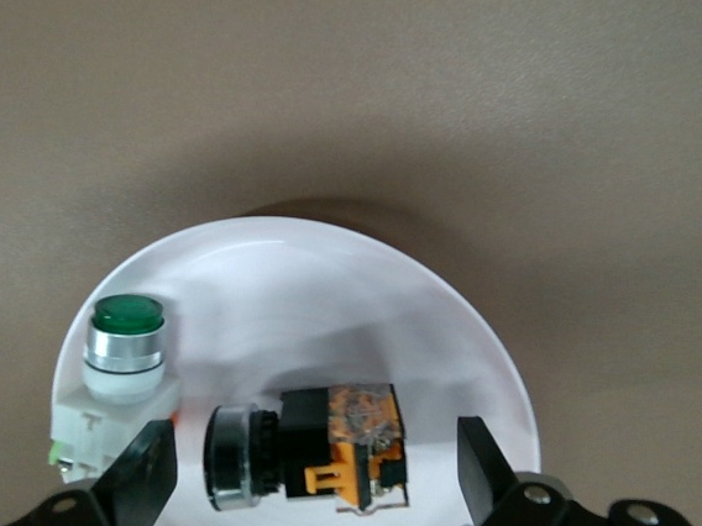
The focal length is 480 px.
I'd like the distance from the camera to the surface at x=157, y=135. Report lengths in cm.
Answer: 17.5 cm
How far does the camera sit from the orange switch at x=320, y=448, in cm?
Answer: 16.0 cm
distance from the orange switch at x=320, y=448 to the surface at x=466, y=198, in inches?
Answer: 3.9 in
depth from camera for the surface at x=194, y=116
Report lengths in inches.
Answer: 6.8 in
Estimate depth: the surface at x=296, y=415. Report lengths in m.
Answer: 0.170 m
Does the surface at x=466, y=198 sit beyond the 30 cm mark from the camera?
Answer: no
